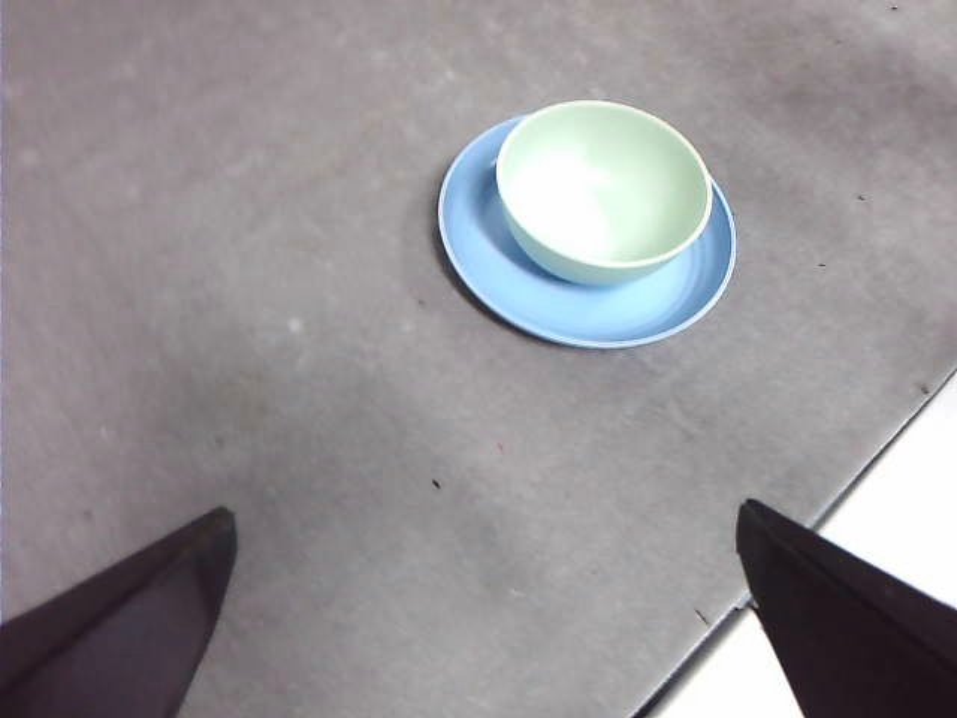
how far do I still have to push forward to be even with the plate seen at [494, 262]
34.4 centimeters.
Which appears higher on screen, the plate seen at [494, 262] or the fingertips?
The plate seen at [494, 262].
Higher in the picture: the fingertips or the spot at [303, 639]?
The fingertips.
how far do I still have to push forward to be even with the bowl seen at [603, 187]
40.3 centimeters.
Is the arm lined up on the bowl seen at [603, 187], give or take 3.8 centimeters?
No.
